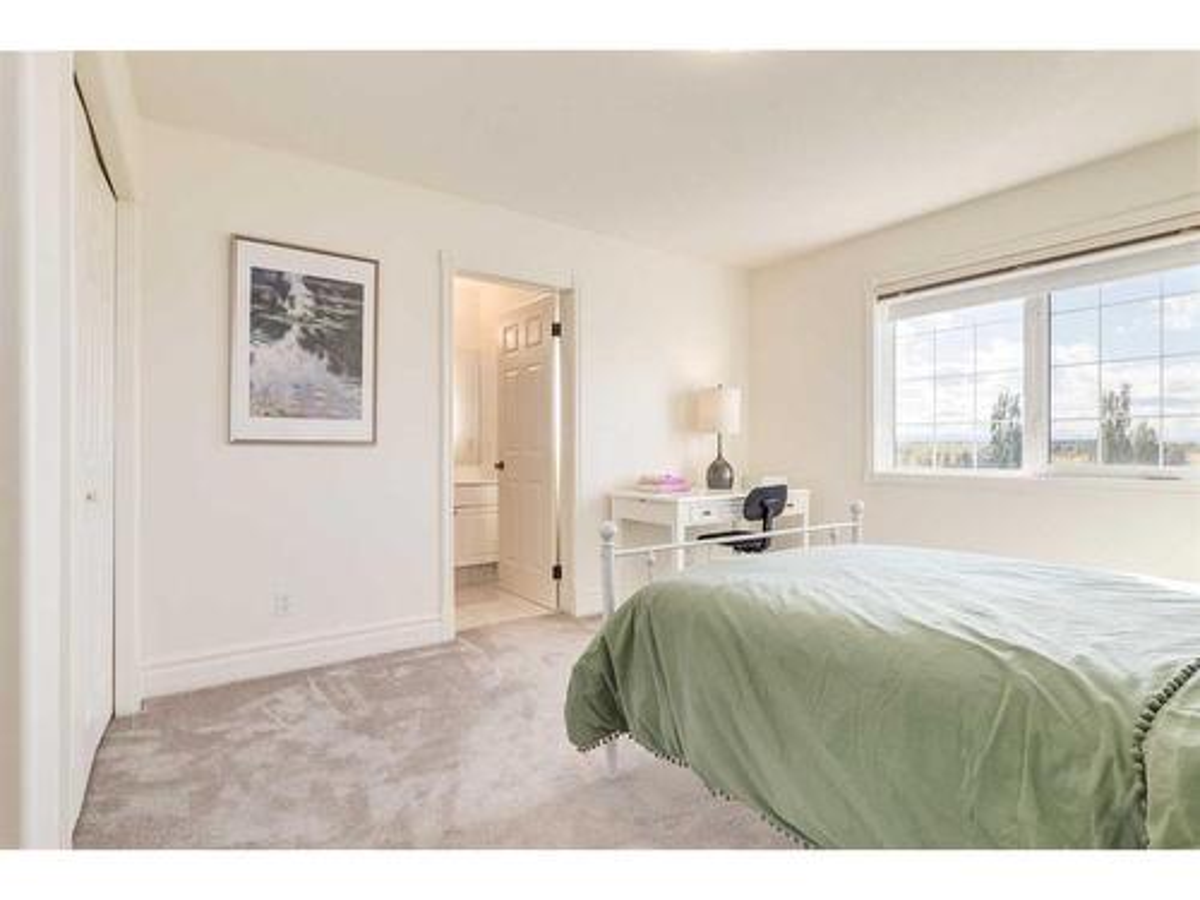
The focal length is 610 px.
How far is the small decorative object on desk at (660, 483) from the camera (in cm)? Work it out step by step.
Edges: (637, 483), (690, 483)
True span ≈ 31.9 cm
Span in the image = 690 − 637 = 53 px
Distance from the camera = focal length × true span / span in the image = 610 × 31.9 / 53 = 367.2 cm
